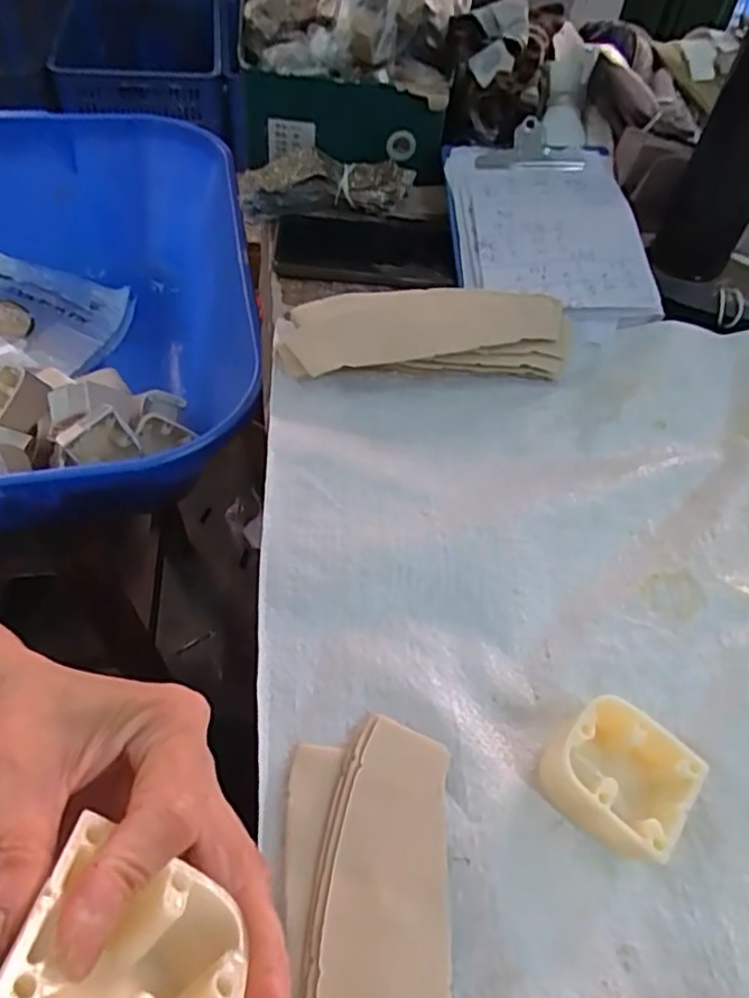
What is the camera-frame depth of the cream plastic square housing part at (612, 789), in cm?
29.7
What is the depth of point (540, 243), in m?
0.533
